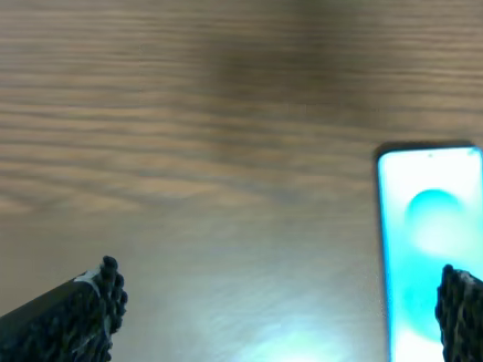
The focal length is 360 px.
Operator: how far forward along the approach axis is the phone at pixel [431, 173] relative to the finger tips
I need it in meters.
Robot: About 0.145 meters
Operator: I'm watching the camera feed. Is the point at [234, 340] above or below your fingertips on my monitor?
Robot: Below
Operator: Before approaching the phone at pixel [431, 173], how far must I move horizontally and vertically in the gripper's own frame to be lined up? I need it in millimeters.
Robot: Right by 101 millimeters, down by 41 millimeters
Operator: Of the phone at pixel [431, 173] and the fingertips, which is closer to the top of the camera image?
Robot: The phone at pixel [431, 173]
